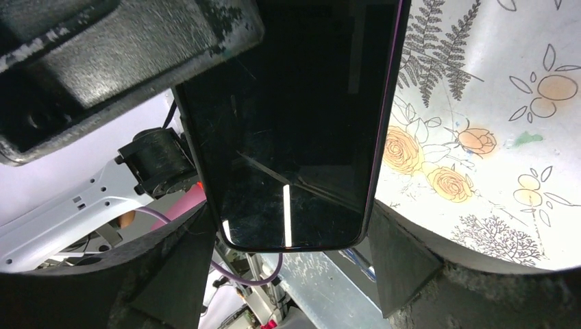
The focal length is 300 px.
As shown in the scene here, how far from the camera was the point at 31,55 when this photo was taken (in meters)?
0.075

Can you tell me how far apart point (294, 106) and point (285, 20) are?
0.090 ft

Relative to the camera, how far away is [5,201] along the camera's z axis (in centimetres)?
58.8

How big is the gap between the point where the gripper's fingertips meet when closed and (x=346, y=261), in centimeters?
25.6

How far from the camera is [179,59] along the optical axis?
76 millimetres

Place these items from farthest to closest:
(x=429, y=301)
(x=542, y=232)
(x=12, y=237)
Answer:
(x=12, y=237)
(x=542, y=232)
(x=429, y=301)

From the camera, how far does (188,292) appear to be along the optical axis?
102 mm

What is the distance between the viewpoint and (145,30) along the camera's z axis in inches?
2.85

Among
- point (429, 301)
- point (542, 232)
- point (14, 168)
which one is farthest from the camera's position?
point (14, 168)

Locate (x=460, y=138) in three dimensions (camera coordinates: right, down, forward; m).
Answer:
(0.095, -0.016, 0.167)

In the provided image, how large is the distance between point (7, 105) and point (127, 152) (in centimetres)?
32.2

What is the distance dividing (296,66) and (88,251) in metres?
0.662

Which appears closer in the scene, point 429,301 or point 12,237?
point 429,301

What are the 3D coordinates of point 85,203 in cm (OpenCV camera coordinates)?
(-25.0, 4.3, 35.3)

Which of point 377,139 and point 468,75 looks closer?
point 377,139

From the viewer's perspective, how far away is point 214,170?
4.58 inches

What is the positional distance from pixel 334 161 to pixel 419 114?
0.310 feet

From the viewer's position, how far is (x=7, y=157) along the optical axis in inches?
3.29

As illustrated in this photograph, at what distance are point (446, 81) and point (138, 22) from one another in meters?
0.146

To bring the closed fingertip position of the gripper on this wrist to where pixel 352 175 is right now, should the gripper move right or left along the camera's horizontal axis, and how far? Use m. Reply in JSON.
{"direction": "right", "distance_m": 0.024}

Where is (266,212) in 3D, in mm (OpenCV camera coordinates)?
(-12, 20, 132)

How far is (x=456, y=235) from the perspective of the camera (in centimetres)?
20.9

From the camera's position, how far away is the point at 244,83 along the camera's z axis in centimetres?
9.4

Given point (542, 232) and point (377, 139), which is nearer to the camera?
point (377, 139)

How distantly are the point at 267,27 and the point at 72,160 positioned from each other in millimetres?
725

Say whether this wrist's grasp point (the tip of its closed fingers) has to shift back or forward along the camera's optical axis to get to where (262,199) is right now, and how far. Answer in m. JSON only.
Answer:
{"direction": "back", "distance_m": 0.023}

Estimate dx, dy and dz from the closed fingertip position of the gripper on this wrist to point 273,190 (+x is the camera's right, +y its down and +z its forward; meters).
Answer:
(-0.008, -0.009, -0.026)
